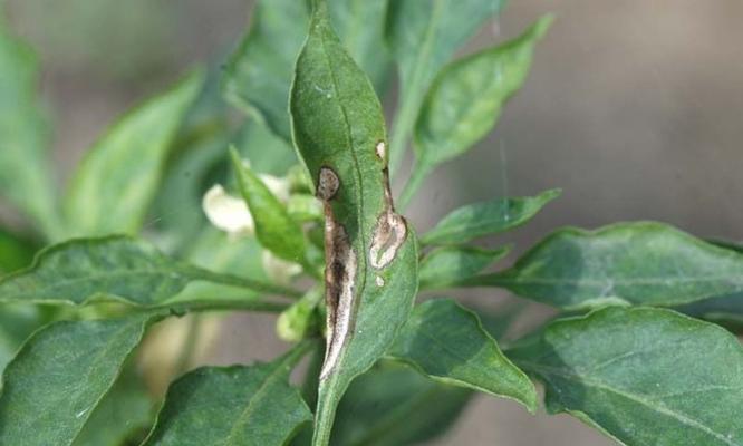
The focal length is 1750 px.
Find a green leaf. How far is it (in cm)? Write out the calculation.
Pixel: (469, 102)
Edges: (404, 200), (544, 17)
Apparent size = sqrt((544 - 404)**2 + (200 - 17)**2) = 230 px
Physical size ~ 4.4 cm
Depth = focal length * physical size / apparent size = 1750 * 4.4 / 230 = 33.5 cm
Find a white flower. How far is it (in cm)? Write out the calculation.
Pixel: (228, 212)
Edges: (205, 193), (252, 233)
Apparent size = sqrt((252 - 205)**2 + (233 - 193)**2) = 62 px
Physical size ~ 1.2 cm
Depth = focal length * physical size / apparent size = 1750 * 1.2 / 62 = 33.9 cm
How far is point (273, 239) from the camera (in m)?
0.310
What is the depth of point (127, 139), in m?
0.395
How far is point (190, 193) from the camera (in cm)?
41.2
